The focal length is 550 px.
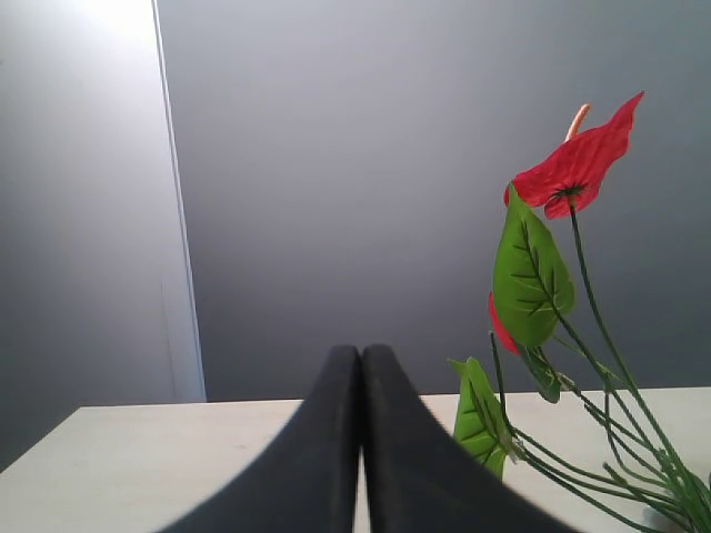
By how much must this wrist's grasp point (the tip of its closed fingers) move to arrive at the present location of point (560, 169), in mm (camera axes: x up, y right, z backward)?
(69, 104, -161)

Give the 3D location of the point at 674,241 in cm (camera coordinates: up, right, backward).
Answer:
(0.1, 46.9, -80.6)

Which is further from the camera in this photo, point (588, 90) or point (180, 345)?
point (180, 345)

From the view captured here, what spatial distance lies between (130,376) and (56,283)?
7.72 inches

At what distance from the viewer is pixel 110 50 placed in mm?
693

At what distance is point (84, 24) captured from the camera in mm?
675

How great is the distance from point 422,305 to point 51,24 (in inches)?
24.83

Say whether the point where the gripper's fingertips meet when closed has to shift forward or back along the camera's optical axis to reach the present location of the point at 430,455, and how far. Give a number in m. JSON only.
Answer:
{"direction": "back", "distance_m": 0.045}

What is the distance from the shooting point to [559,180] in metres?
0.285

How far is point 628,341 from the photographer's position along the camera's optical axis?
2.844 feet

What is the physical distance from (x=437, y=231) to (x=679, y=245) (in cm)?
35.3

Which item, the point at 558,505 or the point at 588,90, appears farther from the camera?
the point at 588,90

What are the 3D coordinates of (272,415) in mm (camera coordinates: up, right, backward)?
(-220, -102, -692)

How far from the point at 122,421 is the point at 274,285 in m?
0.278

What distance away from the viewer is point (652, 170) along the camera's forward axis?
0.767 meters

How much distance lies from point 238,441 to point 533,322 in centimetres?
45.6

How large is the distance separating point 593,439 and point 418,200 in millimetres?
376

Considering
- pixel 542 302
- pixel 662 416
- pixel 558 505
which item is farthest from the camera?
pixel 662 416

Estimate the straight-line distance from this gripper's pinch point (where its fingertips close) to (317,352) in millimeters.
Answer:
794

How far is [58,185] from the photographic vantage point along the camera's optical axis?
79.1 cm

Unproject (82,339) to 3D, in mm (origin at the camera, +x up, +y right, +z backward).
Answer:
(-157, -437, -891)

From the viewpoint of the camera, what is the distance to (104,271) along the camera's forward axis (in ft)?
2.794

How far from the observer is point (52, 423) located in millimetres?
934

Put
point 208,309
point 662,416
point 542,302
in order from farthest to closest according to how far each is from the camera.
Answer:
1. point 208,309
2. point 662,416
3. point 542,302

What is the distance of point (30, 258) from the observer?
824mm

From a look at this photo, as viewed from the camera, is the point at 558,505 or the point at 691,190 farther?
the point at 691,190

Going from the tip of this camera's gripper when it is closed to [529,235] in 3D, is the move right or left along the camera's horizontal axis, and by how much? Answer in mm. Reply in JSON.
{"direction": "right", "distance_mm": 87}
